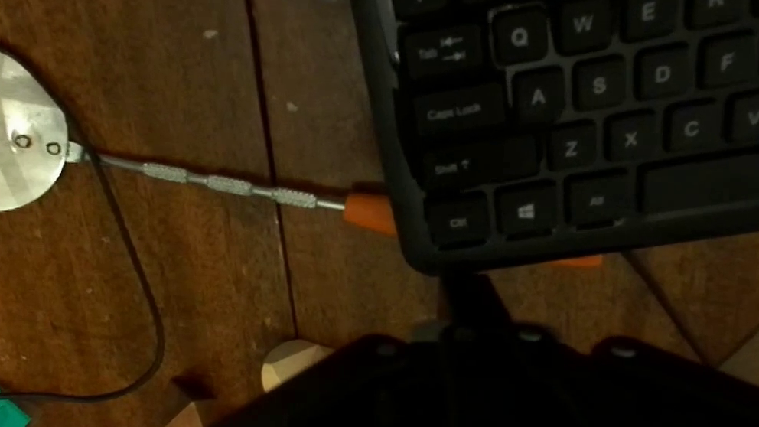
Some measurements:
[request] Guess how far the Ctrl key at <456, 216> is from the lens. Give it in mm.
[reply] 200 mm
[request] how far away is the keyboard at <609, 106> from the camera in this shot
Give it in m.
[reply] 0.182 m
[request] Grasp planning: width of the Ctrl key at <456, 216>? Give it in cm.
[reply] 2.1 cm
